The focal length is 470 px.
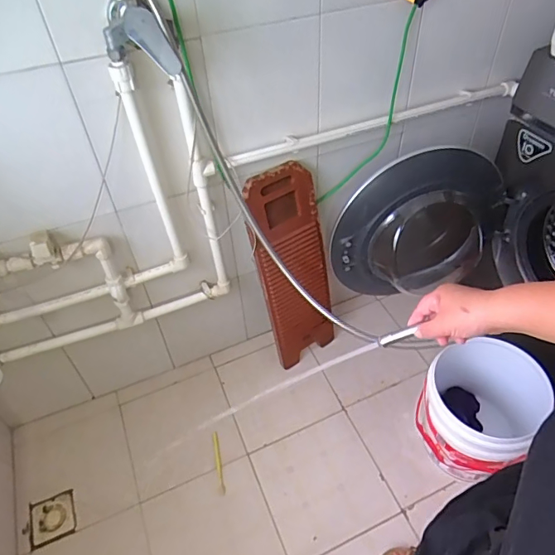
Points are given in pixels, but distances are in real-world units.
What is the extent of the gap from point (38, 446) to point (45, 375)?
202mm

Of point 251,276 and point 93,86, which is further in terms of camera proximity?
point 251,276

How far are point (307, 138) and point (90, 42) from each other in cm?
49.4

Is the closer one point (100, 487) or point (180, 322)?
point (100, 487)

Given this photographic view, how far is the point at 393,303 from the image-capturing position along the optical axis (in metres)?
1.58

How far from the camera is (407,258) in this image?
1.34 meters

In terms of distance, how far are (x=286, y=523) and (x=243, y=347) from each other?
1.770 feet

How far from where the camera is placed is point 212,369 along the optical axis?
58.27 inches

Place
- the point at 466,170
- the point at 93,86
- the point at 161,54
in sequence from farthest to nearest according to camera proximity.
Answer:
the point at 466,170 > the point at 93,86 > the point at 161,54

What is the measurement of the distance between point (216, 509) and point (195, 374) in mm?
393

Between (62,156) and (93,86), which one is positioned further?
(62,156)

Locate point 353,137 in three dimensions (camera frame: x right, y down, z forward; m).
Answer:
(0.185, -0.340, 1.122)

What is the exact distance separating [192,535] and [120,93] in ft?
3.42

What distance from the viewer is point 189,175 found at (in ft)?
3.48

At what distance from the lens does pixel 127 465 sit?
1.33m

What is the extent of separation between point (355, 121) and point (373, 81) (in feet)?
0.33

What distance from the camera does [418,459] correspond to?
1250 millimetres

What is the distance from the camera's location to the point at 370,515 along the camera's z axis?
1.19 metres

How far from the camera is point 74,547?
3.910ft

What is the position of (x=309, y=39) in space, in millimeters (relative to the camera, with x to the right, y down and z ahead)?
(66, -493, 949)

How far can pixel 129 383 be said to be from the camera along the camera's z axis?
1485mm

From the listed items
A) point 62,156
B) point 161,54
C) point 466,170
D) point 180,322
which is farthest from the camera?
point 180,322

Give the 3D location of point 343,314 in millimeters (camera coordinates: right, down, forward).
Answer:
(228, 127, 1612)
